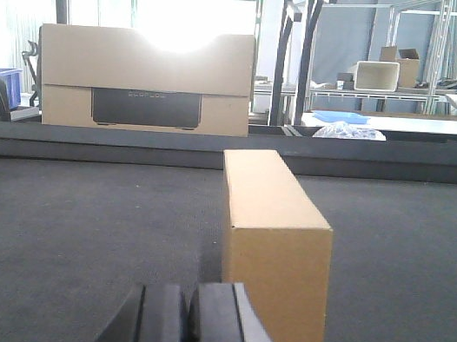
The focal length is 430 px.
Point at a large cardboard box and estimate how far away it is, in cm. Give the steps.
Pixel: (106, 77)
Opposite edges: (42, 73), (249, 85)
Span in pixels = sqrt((249 - 42)^2 + (85 - 73)^2) = 207 px
True span: about 45.7 cm
Distance = focal length * true span / span in pixels = 430 * 45.7 / 207 = 94.9 cm
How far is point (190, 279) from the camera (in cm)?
47.2
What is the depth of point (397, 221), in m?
0.670
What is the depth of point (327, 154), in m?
0.933
